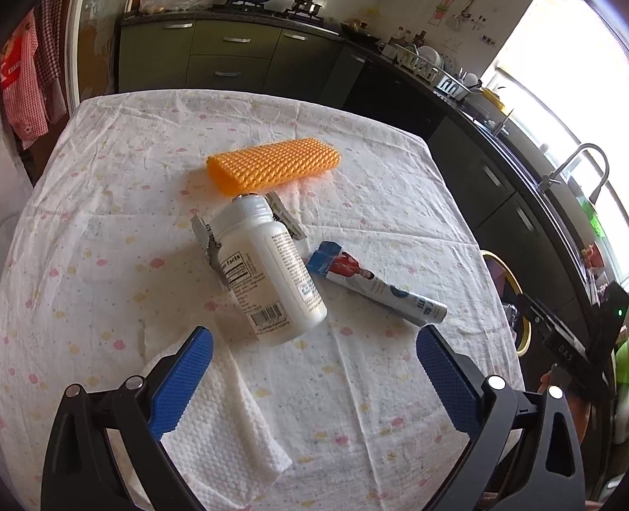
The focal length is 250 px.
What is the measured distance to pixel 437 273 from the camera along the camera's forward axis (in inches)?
10.48

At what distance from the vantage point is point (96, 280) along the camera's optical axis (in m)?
0.132

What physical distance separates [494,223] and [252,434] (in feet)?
2.966

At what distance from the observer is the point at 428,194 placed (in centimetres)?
36.0

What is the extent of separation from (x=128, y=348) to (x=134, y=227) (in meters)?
0.098

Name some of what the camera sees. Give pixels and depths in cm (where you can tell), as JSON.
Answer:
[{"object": "tube", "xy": [379, 290], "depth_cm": 19.0}, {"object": "paper towel", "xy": [220, 433], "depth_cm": 11.7}, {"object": "white bottle", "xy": [269, 278], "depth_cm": 13.1}, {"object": "table", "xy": [110, 163], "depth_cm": 18.6}, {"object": "orange mesh sleeve", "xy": [273, 165]}]

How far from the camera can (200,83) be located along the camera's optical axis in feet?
3.370

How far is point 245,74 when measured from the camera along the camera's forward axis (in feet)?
3.575

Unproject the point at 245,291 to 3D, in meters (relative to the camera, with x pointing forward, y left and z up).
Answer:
(0.134, 0.038, -0.020)

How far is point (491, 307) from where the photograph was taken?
0.275 metres

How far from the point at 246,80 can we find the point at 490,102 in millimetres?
1368

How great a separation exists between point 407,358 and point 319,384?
84 millimetres

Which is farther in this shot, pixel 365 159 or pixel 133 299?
pixel 365 159

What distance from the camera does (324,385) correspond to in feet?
0.519

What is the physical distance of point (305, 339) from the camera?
17.2 cm

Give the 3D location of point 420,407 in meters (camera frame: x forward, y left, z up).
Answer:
(0.170, -0.090, -0.127)

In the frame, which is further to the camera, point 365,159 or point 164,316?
point 365,159

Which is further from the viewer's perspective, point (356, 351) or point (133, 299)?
point (356, 351)
